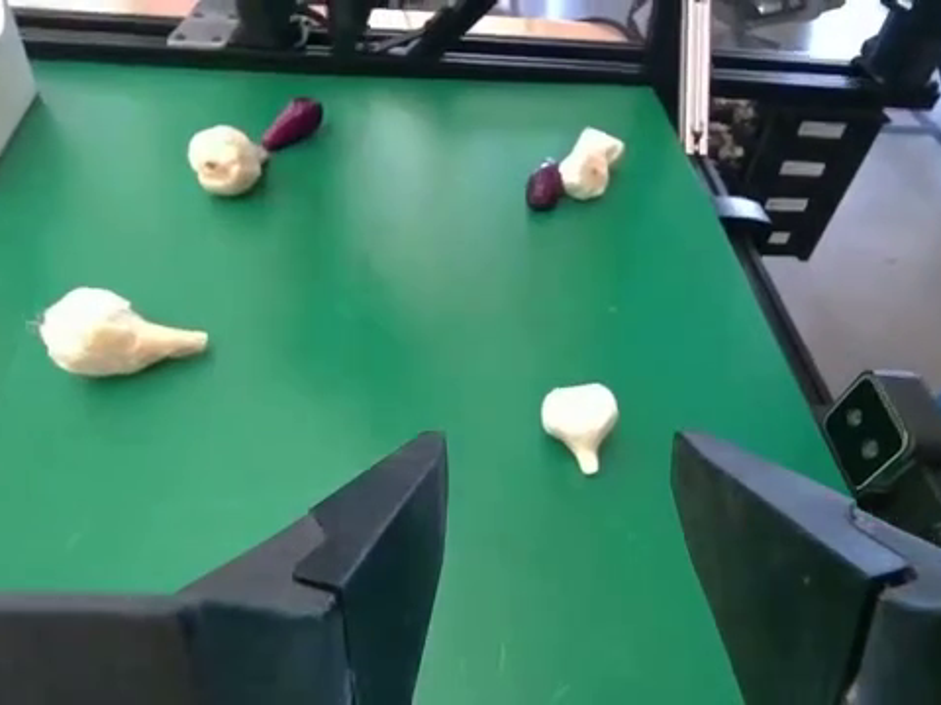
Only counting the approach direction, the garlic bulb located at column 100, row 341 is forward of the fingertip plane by 186mm.
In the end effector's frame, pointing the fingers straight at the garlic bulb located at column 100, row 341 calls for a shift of 200mm left and 38mm down.
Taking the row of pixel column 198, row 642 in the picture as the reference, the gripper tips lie above it.
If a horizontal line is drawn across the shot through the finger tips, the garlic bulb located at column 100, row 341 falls above it.
